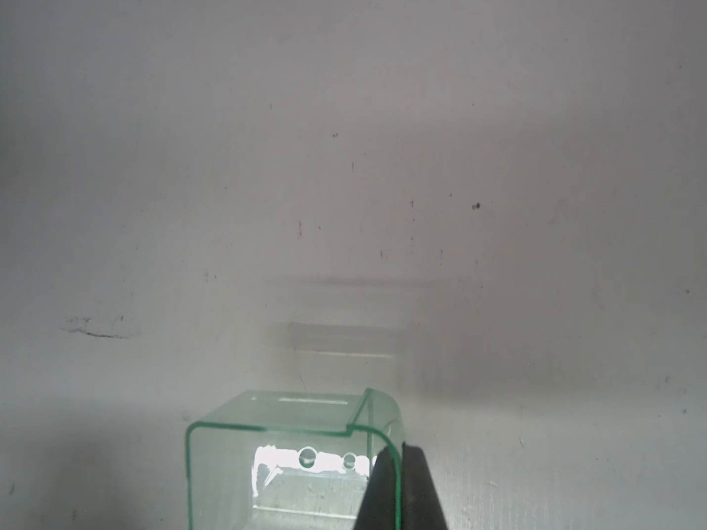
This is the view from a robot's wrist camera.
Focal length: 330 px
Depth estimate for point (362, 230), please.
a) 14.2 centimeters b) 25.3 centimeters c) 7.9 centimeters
a) 14.2 centimeters
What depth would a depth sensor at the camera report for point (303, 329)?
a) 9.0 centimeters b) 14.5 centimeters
b) 14.5 centimeters
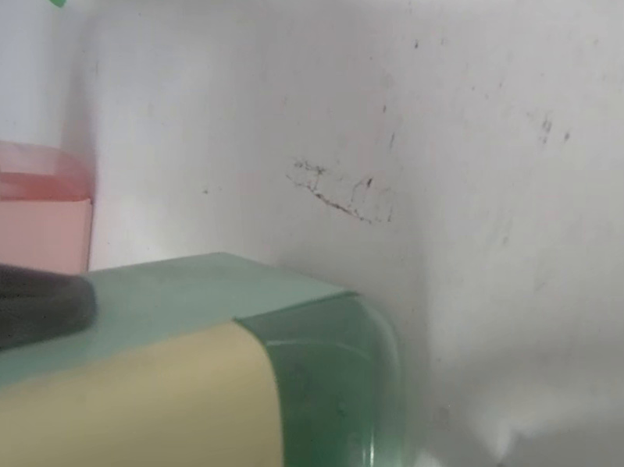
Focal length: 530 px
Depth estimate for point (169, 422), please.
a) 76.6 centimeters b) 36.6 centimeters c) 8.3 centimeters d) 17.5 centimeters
c) 8.3 centimeters
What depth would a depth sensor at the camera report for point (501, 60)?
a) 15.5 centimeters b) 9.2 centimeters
b) 9.2 centimeters
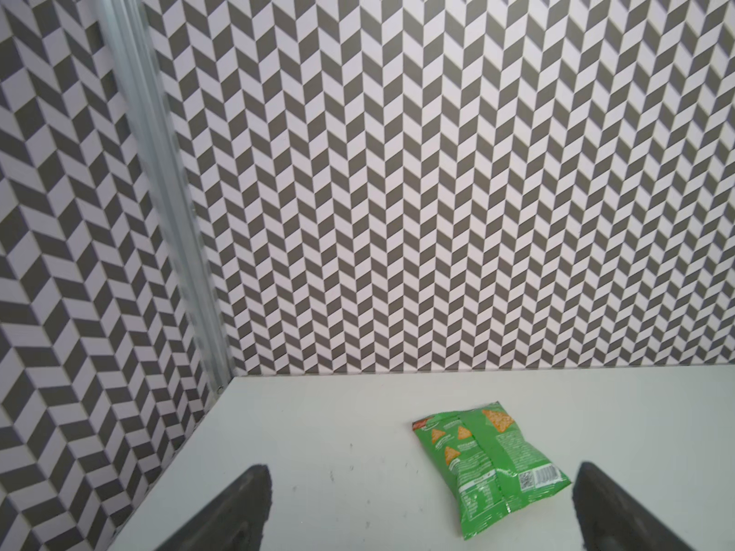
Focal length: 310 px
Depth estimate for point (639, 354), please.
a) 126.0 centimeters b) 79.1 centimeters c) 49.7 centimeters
c) 49.7 centimeters
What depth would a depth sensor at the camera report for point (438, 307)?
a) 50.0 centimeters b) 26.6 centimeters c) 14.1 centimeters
a) 50.0 centimeters
